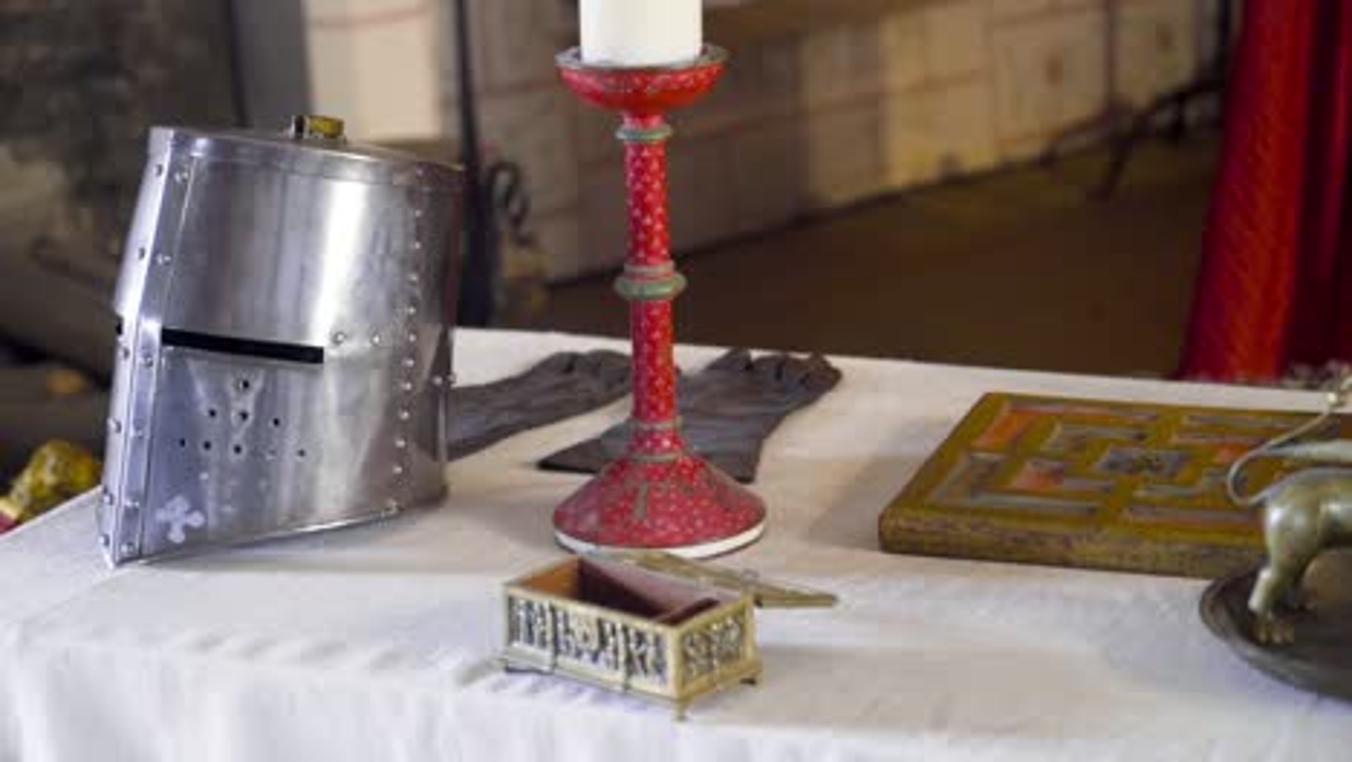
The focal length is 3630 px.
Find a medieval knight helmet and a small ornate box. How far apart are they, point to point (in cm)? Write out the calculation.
Medieval knight helmet: at (278, 339), depth ≈ 245.5 cm
Small ornate box: at (642, 624), depth ≈ 219.3 cm
Difference in the image plane ≈ 30.5 cm
Depth difference = 245.5 − 219.3 = 26.2 cm
Straight-line distance = √(difference in the image plane² + depth difference²) = √(30.5² + 26.2²) = 40.2 cm
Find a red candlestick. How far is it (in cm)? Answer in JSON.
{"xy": [654, 284], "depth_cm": 246.1}
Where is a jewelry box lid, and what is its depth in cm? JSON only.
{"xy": [726, 578], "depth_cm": 236.2}
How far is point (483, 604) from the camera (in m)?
2.387
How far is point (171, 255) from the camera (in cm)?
246.1
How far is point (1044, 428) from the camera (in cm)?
260.3
